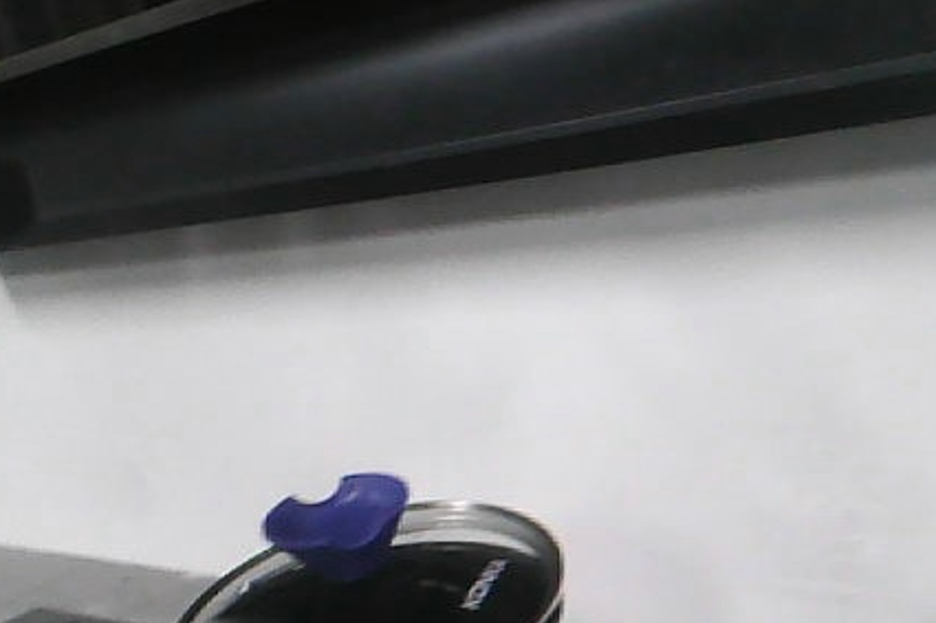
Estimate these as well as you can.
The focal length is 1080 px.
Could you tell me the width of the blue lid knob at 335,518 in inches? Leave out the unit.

2.2

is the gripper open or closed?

can't tell, it's not in view

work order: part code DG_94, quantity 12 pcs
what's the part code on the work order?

the part code is DG_94.

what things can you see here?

there's a round glass lid with a blue knob, a white wall, and a long dark panel across the top.

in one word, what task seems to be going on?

cooking

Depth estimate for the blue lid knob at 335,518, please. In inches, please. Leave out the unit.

17.0

